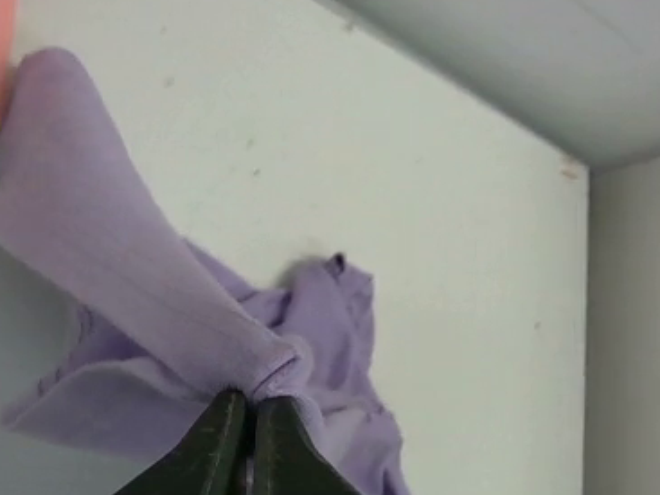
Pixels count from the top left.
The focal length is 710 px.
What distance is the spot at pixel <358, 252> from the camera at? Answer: 694 mm.
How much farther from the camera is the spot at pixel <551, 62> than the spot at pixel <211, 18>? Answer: 230 mm.
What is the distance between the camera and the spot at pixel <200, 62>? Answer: 619 mm.
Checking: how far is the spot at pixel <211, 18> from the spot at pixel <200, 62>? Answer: 46 mm.
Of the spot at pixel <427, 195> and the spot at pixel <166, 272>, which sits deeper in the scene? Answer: The spot at pixel <427, 195>.
